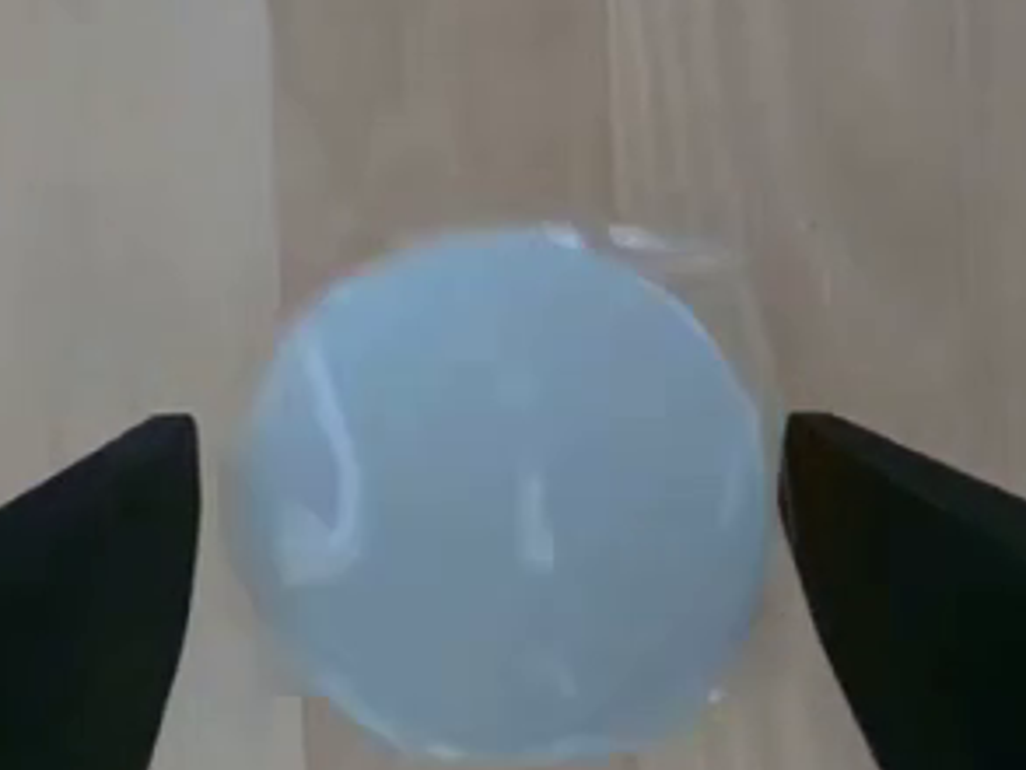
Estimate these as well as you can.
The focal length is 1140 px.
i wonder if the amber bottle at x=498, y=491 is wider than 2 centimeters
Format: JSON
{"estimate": true}

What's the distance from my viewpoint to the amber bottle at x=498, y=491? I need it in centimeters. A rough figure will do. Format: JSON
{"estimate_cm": 9}

